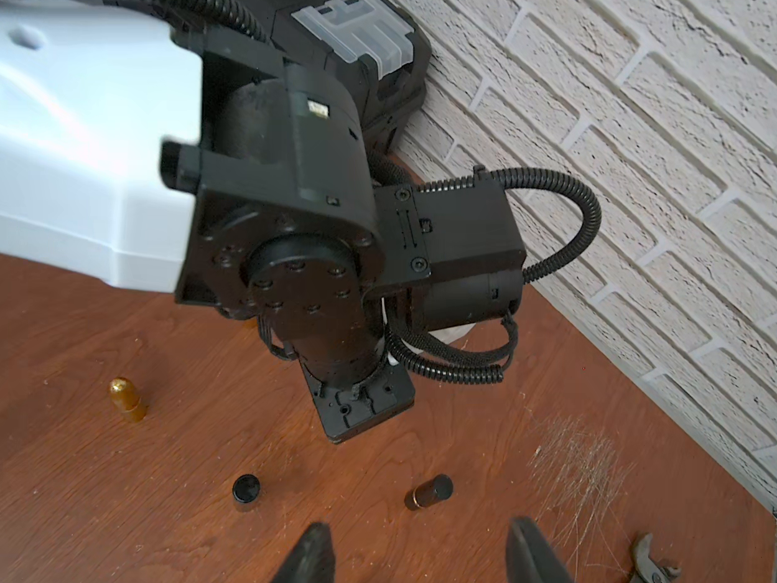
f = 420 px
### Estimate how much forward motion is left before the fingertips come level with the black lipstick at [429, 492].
about 8.3 inches

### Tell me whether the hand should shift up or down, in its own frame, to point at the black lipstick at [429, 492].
down

